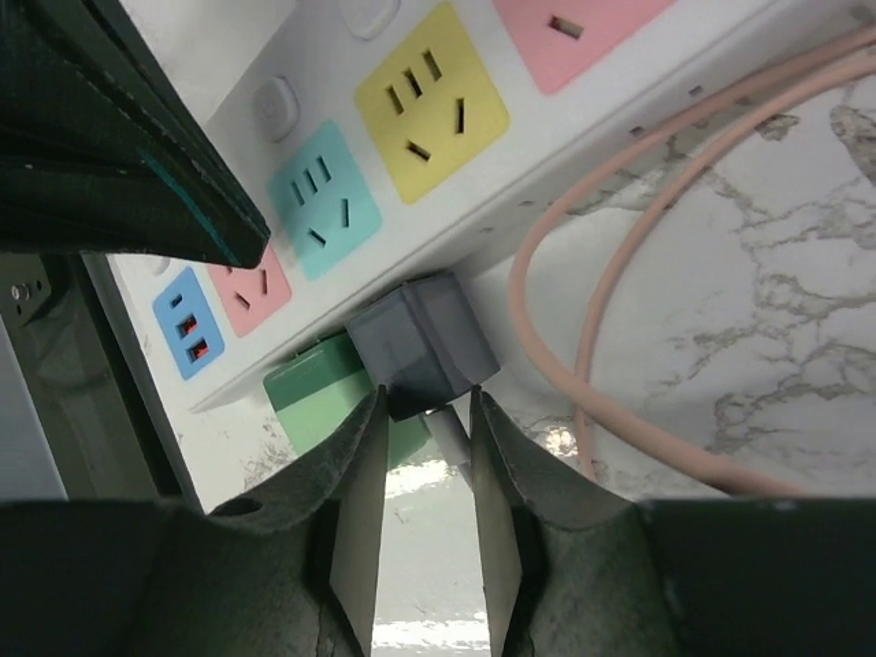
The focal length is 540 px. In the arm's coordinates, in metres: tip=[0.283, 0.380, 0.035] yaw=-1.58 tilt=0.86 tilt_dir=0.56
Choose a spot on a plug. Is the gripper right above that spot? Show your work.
Plug: at (318, 389)
Going straight down, the gripper lands at: (428, 404)
Error right in the image ≈ -0.038 m
Error up in the image ≈ 0.000 m
Image right, in the arm's axes = (cos(yaw), sin(yaw)) = (cos(-1.58), sin(-1.58)) = (-0.009, -1.000)
Image up, in the arm's axes = (-sin(yaw), cos(yaw)) = (1.000, -0.009)
Move = error right × image right + error up × image up = -0.038 × (-0.009, -1.000) + 0.000 × (1.000, -0.009) = (0.000, 0.038) m
Target = tip + move = (0.283, 0.380) + (0.000, 0.038) = (0.283, 0.418) m
Distance to move = √(0.000² + 0.038²) = 0.038 m
Lined up (within 0.02 m)? 0.038 ≥ 0.02, so no
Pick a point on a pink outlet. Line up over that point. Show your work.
Pink outlet: at (561, 37)
Going straight down, the gripper lands at: (428, 404)
Error right in the image ≈ 0.039 m
Error up in the image ≈ 0.084 m
Image right, in the arm's axes = (cos(yaw), sin(yaw)) = (cos(-1.58), sin(-1.58)) = (-0.009, -1.000)
Image up, in the arm's axes = (-sin(yaw), cos(yaw)) = (1.000, -0.009)
Move = error right × image right + error up × image up = 0.039 × (-0.009, -1.000) + 0.084 × (1.000, -0.009) = (0.084, -0.040) m
Target = tip + move = (0.283, 0.380) + (0.084, -0.040) = (0.367, 0.340) m
Distance to move = √(0.084² + (-0.040)²) = 0.093 m
Already lined up (within 0.02 m)? 0.093 ≥ 0.02, so no
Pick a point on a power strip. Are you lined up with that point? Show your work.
Power strip: at (397, 133)
Going straight down, the gripper lands at: (428, 404)
Error right in the image ≈ -0.002 m
Error up in the image ≈ 0.071 m
Image right, in the arm's axes = (cos(yaw), sin(yaw)) = (cos(-1.58), sin(-1.58)) = (-0.009, -1.000)
Image up, in the arm's axes = (-sin(yaw), cos(yaw)) = (1.000, -0.009)
Move = error right × image right + error up × image up = -0.002 × (-0.009, -1.000) + 0.071 × (1.000, -0.009) = (0.071, 0.001) m
Target = tip + move = (0.283, 0.380) + (0.071, 0.001) = (0.354, 0.381) m
Distance to move = √(0.071² + 0.001²) = 0.071 m
Lined up (within 0.02 m)? 0.071 ≥ 0.02, so no
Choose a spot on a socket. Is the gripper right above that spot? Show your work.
Socket: at (430, 106)
Going straight down, the gripper lands at: (428, 404)
Error right in the image ≈ 0.007 m
Error up in the image ≈ 0.076 m
Image right, in the arm's axes = (cos(yaw), sin(yaw)) = (cos(-1.58), sin(-1.58)) = (-0.009, -1.000)
Image up, in the arm's axes = (-sin(yaw), cos(yaw)) = (1.000, -0.009)
Move = error right × image right + error up × image up = 0.007 × (-0.009, -1.000) + 0.076 × (1.000, -0.009) = (0.076, -0.008) m
Target = tip + move = (0.283, 0.380) + (0.076, -0.008) = (0.359, 0.372) m
Distance to move = √(0.076² + (-0.008)²) = 0.076 m
Lined up (within 0.02 m)? 0.076 ≥ 0.02, so no
